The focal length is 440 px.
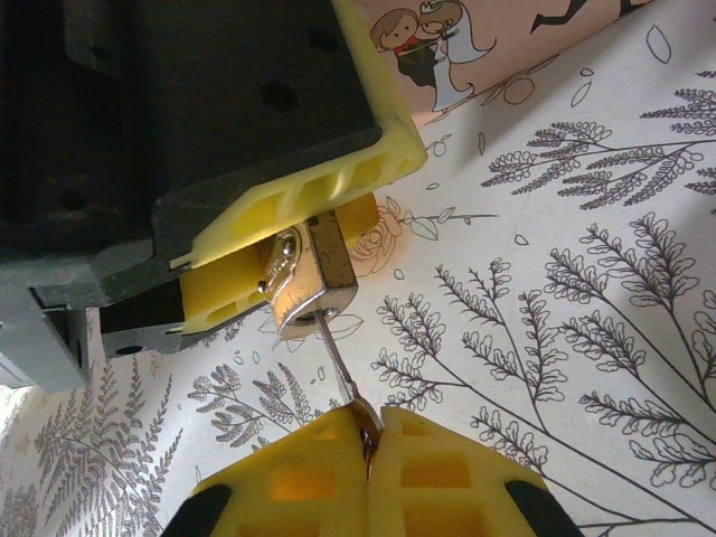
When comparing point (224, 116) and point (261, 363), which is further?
point (261, 363)

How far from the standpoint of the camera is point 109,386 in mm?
229

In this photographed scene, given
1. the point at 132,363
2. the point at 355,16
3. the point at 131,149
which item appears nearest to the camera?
the point at 131,149

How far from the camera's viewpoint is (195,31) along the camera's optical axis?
0.063 meters

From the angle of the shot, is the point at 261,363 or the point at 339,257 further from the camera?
the point at 261,363

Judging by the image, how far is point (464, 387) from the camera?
11.0 cm

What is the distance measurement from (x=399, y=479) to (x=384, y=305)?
71mm

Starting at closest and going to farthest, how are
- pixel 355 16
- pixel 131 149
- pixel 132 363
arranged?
pixel 131 149, pixel 355 16, pixel 132 363

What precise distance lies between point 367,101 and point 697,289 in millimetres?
75

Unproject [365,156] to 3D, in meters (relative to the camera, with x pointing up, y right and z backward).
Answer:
(0.020, 0.001, -0.077)

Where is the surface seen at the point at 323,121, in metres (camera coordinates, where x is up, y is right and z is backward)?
(0.023, -0.006, -0.067)

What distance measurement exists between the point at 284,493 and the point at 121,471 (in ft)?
0.541

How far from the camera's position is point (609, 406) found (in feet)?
0.293

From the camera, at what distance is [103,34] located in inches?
2.49

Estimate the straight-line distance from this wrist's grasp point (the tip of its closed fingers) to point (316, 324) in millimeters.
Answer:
26

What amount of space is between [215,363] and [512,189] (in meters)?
0.132

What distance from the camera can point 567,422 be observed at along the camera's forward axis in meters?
0.093

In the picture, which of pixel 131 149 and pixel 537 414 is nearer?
pixel 131 149

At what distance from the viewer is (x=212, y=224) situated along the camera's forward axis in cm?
6.4

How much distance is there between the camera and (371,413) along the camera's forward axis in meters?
0.088

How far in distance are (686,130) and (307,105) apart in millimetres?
88

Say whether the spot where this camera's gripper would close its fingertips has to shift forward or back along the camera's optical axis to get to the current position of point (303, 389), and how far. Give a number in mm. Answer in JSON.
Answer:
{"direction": "forward", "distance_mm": 50}

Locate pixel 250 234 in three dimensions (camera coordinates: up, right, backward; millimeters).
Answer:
(6, -19, -75)

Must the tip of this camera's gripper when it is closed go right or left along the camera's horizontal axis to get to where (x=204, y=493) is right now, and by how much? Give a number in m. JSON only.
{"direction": "left", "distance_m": 0.023}

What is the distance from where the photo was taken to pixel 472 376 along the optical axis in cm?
10.9

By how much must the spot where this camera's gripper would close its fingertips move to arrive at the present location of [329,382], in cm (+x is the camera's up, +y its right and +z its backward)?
(0.0, -1.1, -4.4)

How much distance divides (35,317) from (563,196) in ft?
0.368
